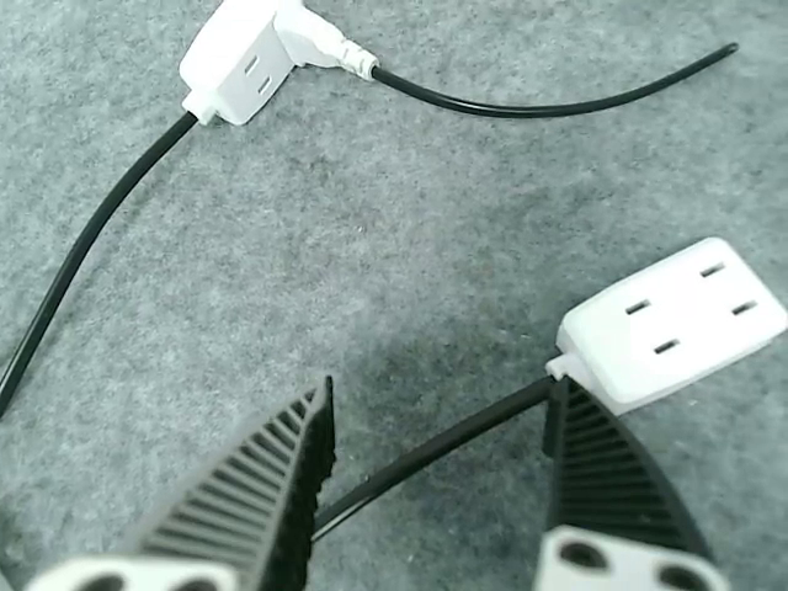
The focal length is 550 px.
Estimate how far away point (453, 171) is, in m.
0.17
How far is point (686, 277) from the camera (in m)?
0.13
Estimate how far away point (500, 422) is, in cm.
14.3
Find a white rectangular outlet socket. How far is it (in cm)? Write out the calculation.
Location: (671, 323)
Opposite edges: (633, 273), (689, 385)
Size in pixels = √((689 − 633)² + (385 − 273)²) = 125 px
True size ≈ 2.9 cm
Distance from the camera = focal length × true size / size in pixels = 550 × 2.9 / 125 = 12.8 cm
